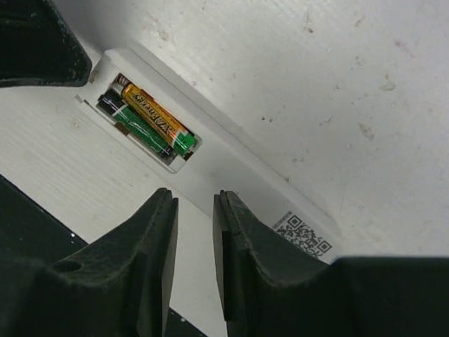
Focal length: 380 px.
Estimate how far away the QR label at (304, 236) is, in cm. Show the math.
Physical size ≈ 2.9 cm
Endpoints: (279, 220), (327, 251)
Apparent size = √((327 − 279)² + (251 − 220)²) = 57 px
Distance = focal length × physical size ÷ apparent size = 380 × 2.9 ÷ 57 = 19.3 cm
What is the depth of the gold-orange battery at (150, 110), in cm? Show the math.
Physical size ≈ 4.2 cm
Endpoints: (125, 85), (190, 148)
Apparent size = √((190 − 125)² + (148 − 85)²) = 91 px
Distance = focal length × physical size ÷ apparent size = 380 × 4.2 ÷ 91 = 17.5 cm
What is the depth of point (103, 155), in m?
0.211
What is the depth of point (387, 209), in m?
0.195
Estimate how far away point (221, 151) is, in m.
0.178
